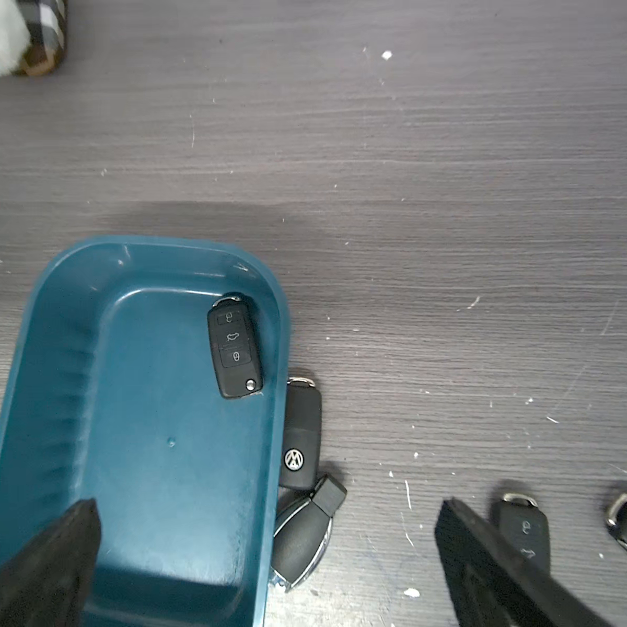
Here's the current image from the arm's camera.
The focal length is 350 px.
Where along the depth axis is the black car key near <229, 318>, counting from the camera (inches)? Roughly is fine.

10 in.

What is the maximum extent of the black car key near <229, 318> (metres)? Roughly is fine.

0.07 m.

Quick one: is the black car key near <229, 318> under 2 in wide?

Yep.

